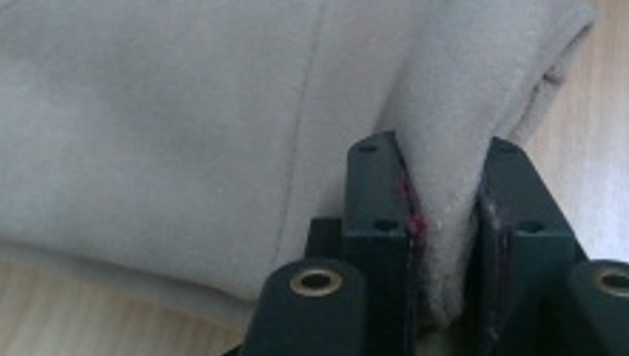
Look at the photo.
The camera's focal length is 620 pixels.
Of point column 135, row 354 and point column 146, row 249, the camera is farther from point column 135, row 354.
Of the pair point column 274, row 317 and point column 163, row 340, the one farther out is point column 163, row 340.
Of point column 550, row 166 and point column 513, row 306, the one nearer the lens is point column 513, row 306.
Point column 513, row 306 lies at a distance from point column 274, row 317 of about 1.2 in.
Seen from the camera, point column 621, row 294 lies at a depth of 2.6 in.
